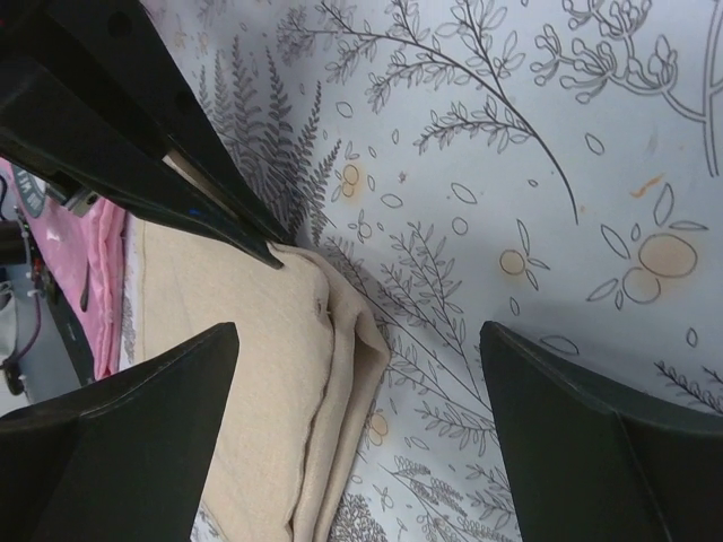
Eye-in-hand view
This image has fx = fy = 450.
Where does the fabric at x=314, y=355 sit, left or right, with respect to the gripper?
Left

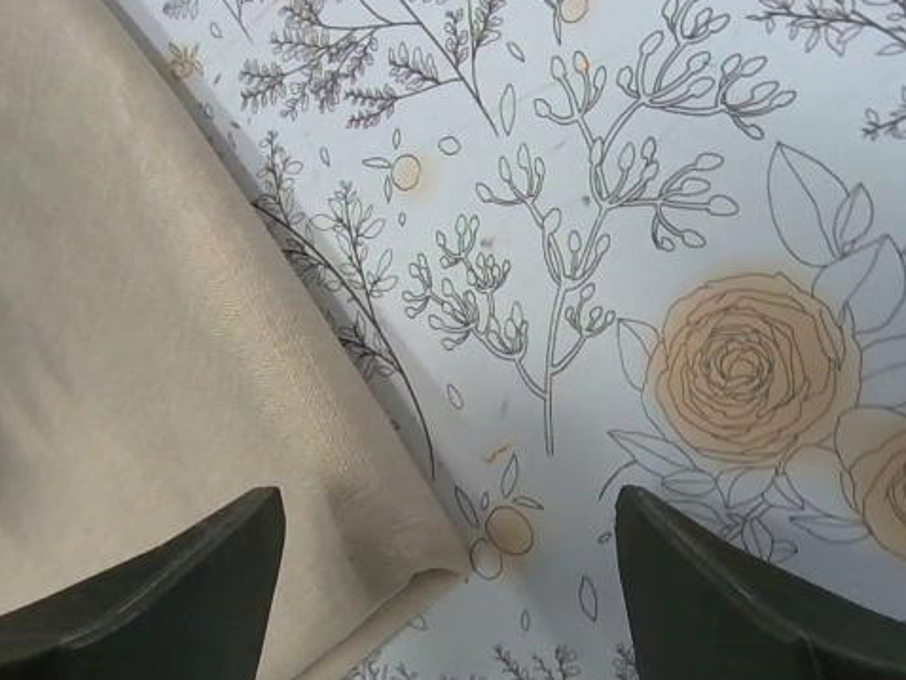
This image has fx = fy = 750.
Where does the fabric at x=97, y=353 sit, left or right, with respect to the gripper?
Left

